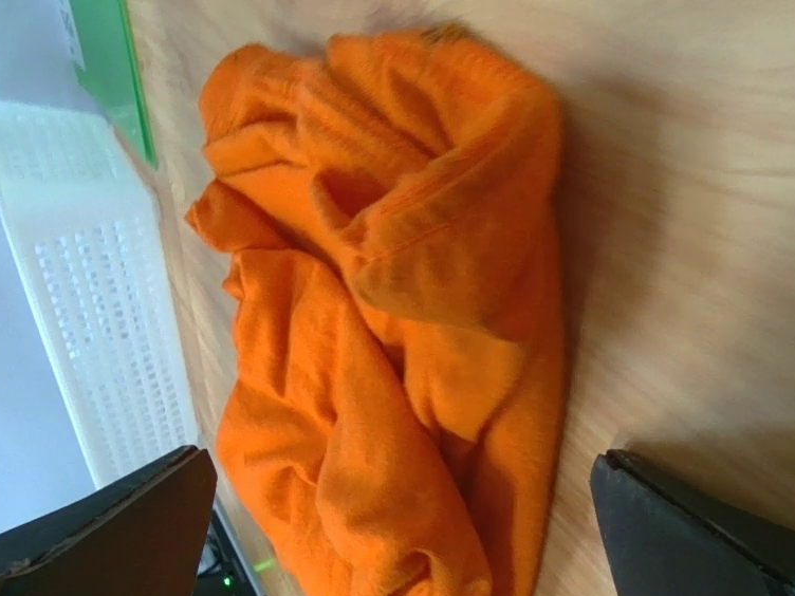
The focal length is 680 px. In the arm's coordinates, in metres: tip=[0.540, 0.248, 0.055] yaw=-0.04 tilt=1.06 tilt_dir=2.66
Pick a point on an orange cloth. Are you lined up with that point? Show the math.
Orange cloth: pixel (383, 149)
Where the gripper would land if it went straight down: (497, 421)
Offset right in the image ≈ -0.040 m
Offset up in the image ≈ 0.057 m
Image right, in the arm's axes = (cos(yaw), sin(yaw)) = (cos(-0.04), sin(-0.04)) = (0.999, -0.040)
Image up, in the arm's axes = (-sin(yaw), cos(yaw)) = (0.040, 0.999)
Move = offset right * image right + offset up * image up = -0.040 * (0.999, -0.040) + 0.057 * (0.040, 0.999) = (-0.038, 0.059) m
Target = tip + move = (0.540, 0.248) + (-0.038, 0.059) = (0.502, 0.307) m
Length of the move = sqrt((-0.038)^2 + 0.059^2) = 0.070 m
Lined up (within 0.02 m)? 0.070 >= 0.02, so no
